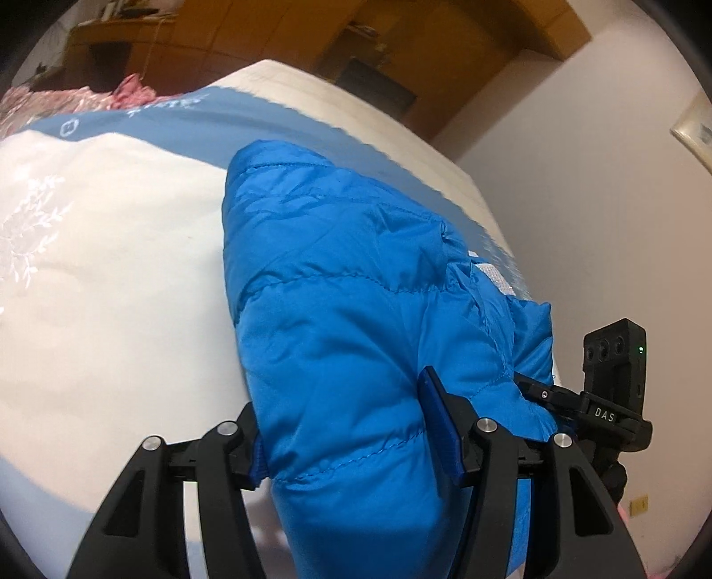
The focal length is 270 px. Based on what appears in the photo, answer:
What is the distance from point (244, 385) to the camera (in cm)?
17.7

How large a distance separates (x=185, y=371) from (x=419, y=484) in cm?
16.0

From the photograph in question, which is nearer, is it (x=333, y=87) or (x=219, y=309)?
(x=219, y=309)

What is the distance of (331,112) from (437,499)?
714 millimetres

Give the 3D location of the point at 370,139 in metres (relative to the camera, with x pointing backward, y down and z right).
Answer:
(-0.573, -0.390, 0.031)

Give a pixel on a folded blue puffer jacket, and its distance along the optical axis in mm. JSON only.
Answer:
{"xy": [347, 321], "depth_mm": 100}

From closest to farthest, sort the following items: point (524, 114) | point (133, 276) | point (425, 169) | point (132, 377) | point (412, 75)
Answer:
point (132, 377) < point (133, 276) < point (425, 169) < point (524, 114) < point (412, 75)

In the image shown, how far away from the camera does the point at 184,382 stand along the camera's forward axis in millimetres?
152

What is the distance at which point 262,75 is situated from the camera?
0.479 meters

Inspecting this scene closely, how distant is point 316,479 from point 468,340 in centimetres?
9.5

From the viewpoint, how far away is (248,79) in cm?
42.9

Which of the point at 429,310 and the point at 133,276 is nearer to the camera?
the point at 429,310

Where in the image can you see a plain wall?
[600, 177]

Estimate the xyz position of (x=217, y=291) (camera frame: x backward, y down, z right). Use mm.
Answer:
(-199, -9, -112)

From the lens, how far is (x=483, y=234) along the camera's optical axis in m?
0.695

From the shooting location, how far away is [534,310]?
19.0cm

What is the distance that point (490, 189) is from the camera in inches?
56.69

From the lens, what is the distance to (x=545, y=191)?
1069mm

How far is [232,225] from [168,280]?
93 millimetres
